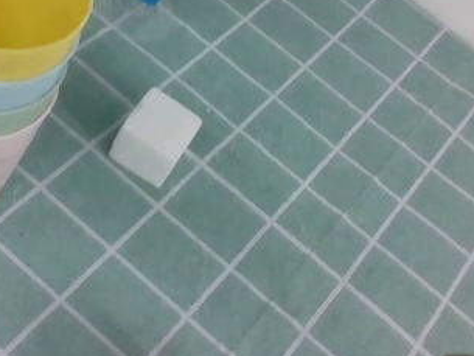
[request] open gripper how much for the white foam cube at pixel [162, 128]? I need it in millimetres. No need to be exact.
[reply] About 33 mm.
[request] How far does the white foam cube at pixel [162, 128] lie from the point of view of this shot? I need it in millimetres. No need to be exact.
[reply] About 489 mm.
